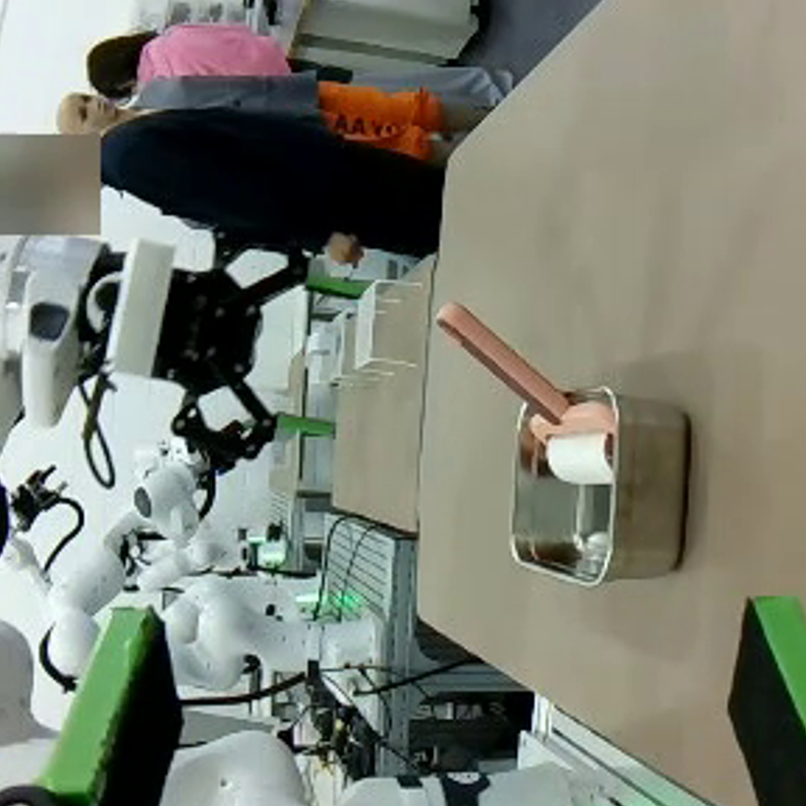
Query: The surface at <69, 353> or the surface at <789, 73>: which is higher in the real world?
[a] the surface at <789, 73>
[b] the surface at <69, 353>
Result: [b]
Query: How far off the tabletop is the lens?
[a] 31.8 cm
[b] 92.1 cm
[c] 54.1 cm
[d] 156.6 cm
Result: [a]
